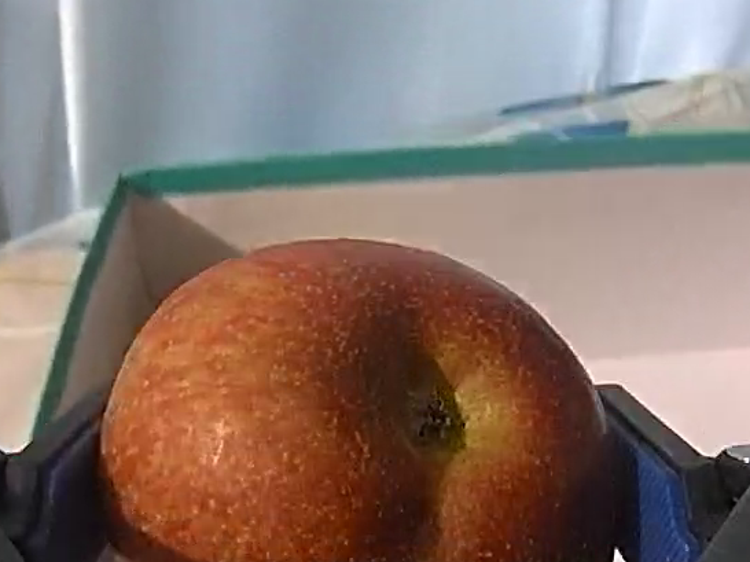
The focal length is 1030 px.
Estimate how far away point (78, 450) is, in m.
0.112
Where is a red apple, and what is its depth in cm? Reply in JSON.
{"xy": [356, 459], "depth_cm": 9.8}
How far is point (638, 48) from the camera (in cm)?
62.5
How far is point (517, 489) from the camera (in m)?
0.102
